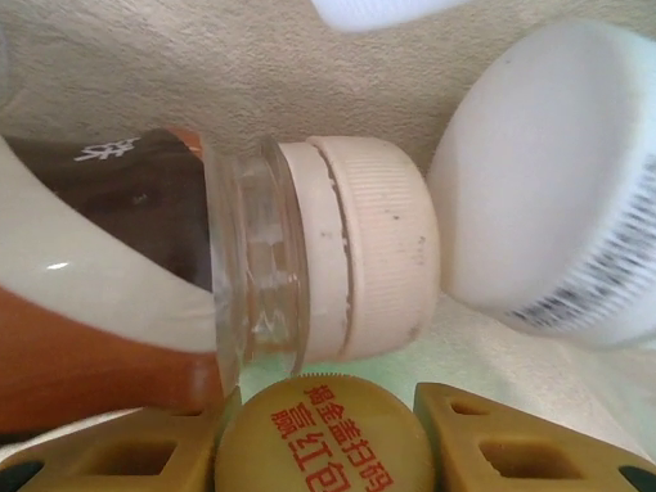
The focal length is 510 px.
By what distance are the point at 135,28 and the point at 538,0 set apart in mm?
61

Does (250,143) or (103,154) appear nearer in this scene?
(103,154)

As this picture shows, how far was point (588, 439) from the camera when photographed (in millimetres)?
71

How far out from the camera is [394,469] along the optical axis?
0.220ft

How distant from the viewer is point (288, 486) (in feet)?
0.212

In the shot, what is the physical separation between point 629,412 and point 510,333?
4.9 centimetres

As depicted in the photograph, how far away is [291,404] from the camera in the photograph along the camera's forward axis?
0.241ft

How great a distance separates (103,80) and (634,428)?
0.148m

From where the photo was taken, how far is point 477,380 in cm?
11.7

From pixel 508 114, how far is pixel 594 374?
0.286 ft

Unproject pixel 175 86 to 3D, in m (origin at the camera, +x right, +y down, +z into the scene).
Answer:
(-0.023, -0.024, 0.075)

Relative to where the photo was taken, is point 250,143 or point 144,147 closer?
point 144,147

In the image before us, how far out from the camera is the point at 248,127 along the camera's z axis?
3.15 inches

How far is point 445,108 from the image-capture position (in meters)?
0.083

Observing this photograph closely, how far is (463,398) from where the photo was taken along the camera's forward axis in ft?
0.276

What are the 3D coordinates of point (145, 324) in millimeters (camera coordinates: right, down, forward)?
(-19, 8, 54)

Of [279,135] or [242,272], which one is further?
[279,135]

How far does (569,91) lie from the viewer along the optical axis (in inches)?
2.21

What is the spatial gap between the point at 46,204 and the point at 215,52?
0.115 ft

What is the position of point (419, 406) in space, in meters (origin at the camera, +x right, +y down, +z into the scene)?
(0.015, 0.027, 0.085)
